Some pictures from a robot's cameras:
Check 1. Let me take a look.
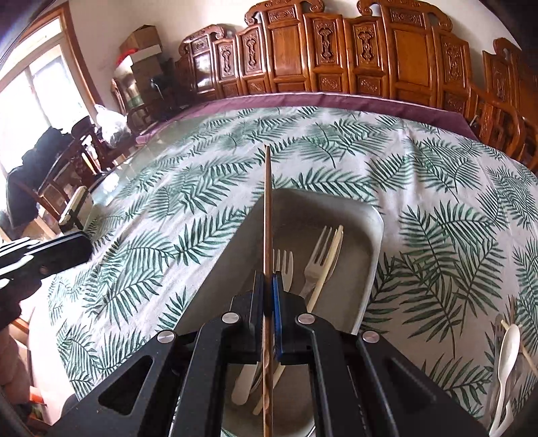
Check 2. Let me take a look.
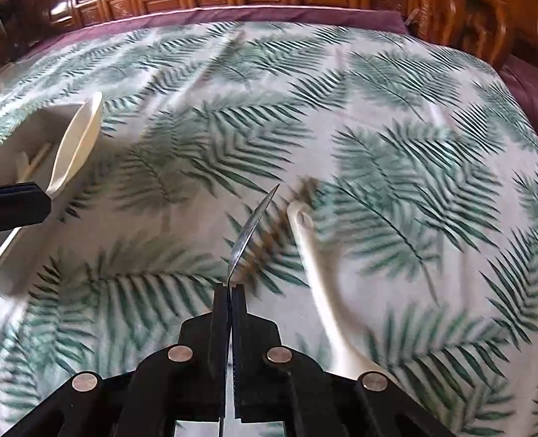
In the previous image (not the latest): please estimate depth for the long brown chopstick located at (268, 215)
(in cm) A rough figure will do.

It's about 15cm away.

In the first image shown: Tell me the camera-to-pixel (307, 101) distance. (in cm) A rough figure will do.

I'd say 84cm.

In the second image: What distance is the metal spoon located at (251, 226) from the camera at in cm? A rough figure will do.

Roughly 22cm from the viewpoint.

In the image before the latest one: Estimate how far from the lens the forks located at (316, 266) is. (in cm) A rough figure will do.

About 20cm from the camera.

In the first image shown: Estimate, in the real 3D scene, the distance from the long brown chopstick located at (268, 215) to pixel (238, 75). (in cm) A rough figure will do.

Estimated: 141cm.

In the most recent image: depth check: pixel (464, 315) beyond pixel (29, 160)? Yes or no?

No.

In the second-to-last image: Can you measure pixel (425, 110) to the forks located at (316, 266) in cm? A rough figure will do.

About 99cm, straight-line.

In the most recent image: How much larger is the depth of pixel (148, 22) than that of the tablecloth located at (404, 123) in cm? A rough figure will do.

Just about 66cm.

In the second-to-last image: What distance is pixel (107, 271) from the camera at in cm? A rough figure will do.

About 27cm.

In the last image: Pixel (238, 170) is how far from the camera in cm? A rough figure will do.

Estimated at 26cm.

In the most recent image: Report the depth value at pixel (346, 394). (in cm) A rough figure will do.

Its depth is about 7cm.

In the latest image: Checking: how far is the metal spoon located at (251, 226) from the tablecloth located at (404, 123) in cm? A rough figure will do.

Roughly 21cm.

